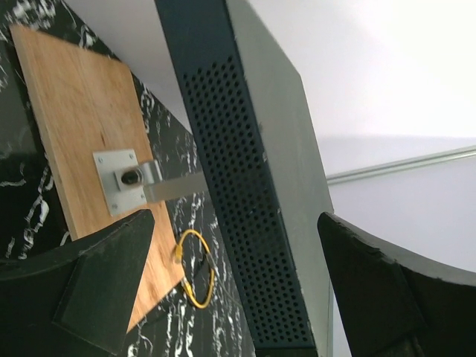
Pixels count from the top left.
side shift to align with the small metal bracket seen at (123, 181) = left by 6.8 inches
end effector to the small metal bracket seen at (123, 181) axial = 7.8 inches
